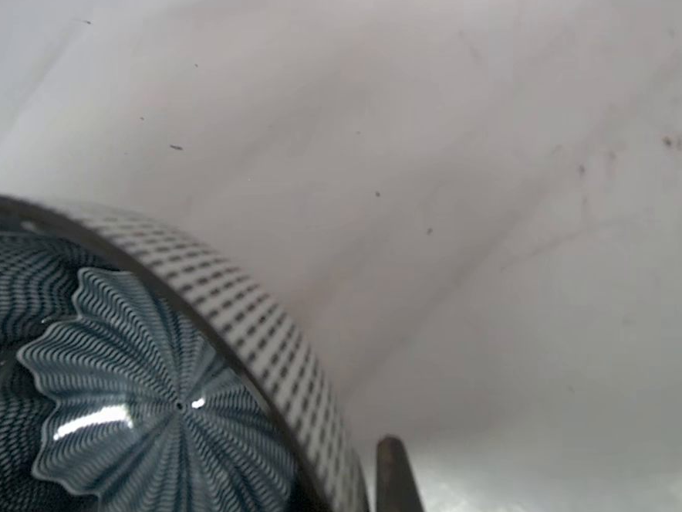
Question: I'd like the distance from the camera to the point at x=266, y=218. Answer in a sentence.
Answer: The camera is separated from the point at x=266, y=218 by 137mm.

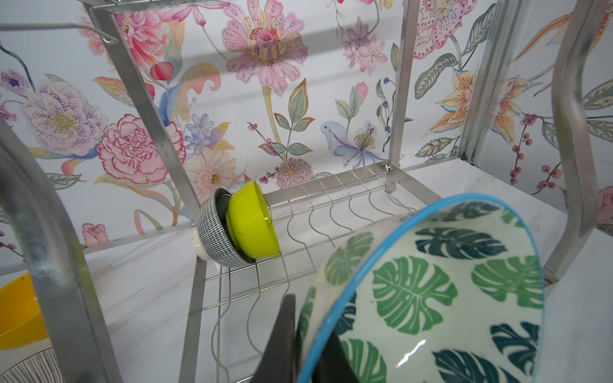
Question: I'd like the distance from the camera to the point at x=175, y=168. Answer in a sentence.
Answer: The camera is separated from the point at x=175, y=168 by 315mm.

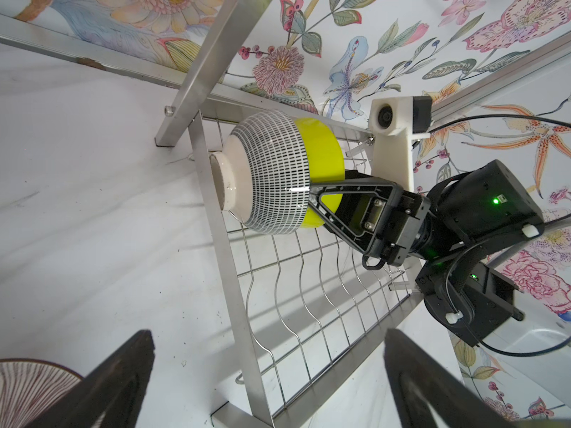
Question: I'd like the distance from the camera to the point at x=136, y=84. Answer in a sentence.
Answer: The camera is separated from the point at x=136, y=84 by 250mm.

